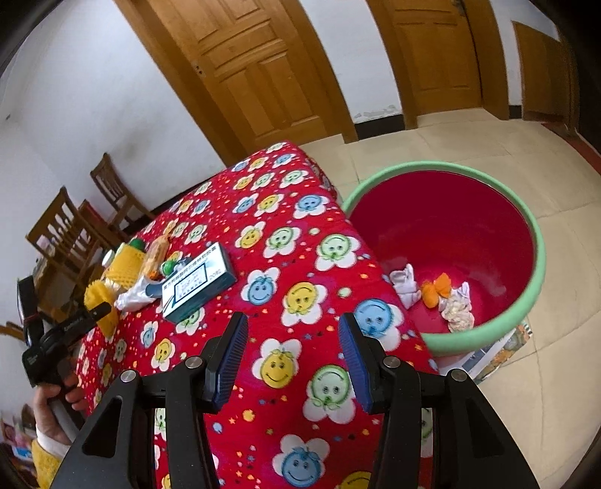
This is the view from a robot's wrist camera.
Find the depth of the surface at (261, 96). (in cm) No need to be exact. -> around 136 cm
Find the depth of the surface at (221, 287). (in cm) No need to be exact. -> around 21 cm
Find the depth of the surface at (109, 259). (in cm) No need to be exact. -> around 37 cm
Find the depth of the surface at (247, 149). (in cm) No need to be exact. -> around 173 cm
